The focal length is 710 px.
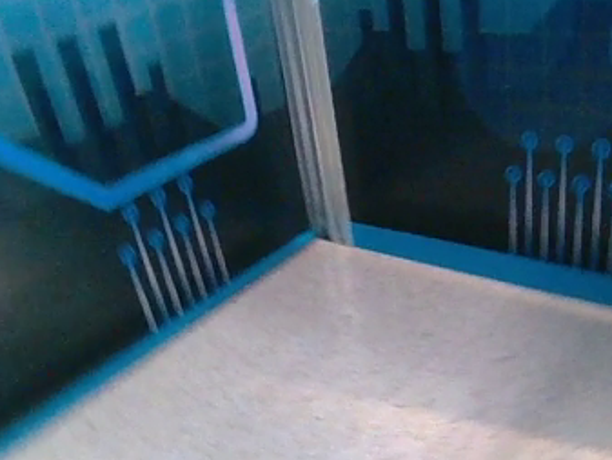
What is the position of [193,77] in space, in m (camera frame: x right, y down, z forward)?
(-0.115, -0.155, 0.758)

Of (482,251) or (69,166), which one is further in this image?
(482,251)

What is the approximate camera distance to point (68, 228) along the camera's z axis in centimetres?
67.8

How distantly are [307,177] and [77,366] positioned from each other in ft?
1.187

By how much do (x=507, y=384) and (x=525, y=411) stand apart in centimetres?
3.7

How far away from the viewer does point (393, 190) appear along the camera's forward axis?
86.4 centimetres

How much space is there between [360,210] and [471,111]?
22.2 centimetres

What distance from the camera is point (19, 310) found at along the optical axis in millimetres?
652

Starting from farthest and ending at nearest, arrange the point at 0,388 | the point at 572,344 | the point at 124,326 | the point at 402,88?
the point at 402,88, the point at 124,326, the point at 0,388, the point at 572,344

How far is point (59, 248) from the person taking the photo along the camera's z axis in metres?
0.673

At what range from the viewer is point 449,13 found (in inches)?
28.18

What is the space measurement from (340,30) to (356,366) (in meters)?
0.388

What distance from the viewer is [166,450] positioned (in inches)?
22.77

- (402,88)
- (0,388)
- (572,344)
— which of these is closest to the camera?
(572,344)

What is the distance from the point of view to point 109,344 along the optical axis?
0.731 metres

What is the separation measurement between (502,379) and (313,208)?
39.9 centimetres

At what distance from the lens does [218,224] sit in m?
0.815

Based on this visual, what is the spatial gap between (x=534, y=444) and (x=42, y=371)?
455 mm

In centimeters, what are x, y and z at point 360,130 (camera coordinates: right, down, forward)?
(6.6, -11.7, 85.7)

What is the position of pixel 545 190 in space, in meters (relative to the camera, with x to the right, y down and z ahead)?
(0.249, -0.041, 0.725)

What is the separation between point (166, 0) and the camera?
71.7 cm

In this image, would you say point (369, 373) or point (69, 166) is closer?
point (369, 373)

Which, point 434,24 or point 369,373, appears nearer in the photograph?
point 369,373
